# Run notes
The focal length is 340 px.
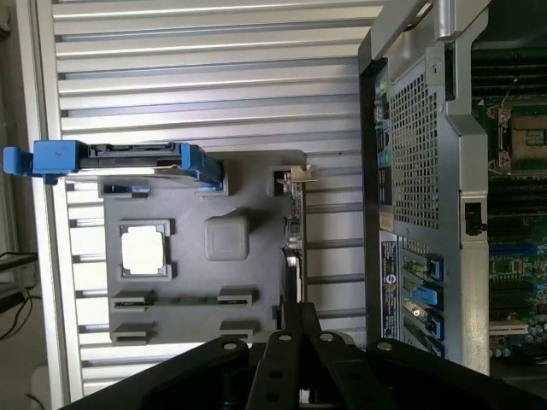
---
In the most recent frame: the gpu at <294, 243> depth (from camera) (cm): 30
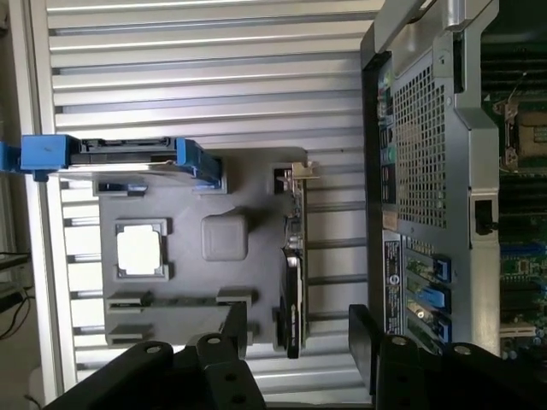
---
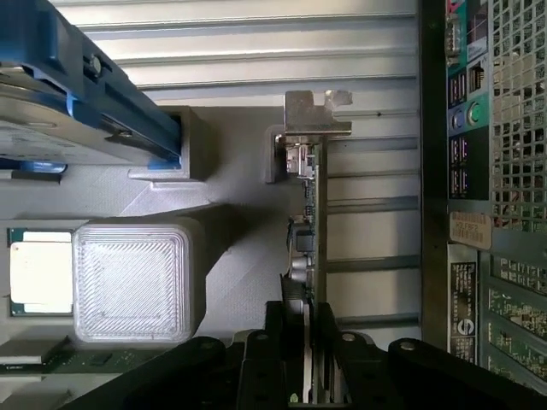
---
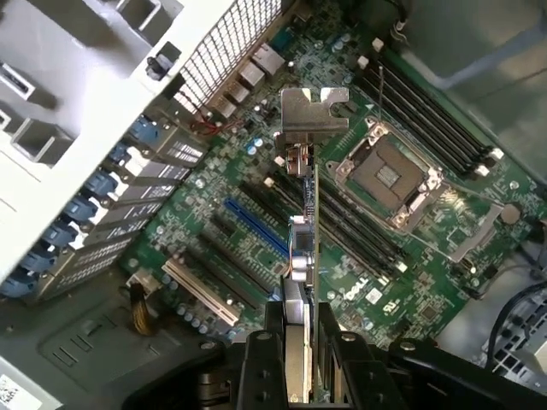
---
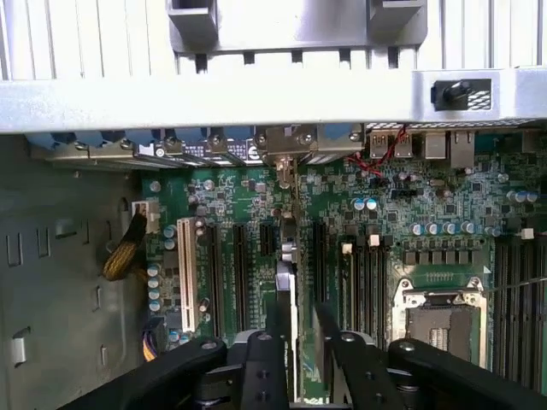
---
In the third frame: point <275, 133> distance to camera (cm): 18
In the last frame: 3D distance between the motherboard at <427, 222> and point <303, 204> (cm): 10
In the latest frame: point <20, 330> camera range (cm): 14
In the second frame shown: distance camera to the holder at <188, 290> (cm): 36
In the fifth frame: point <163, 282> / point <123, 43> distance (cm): 20
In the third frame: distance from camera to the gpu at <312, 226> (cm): 15
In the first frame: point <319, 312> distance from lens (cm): 37
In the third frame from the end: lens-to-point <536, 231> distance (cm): 14
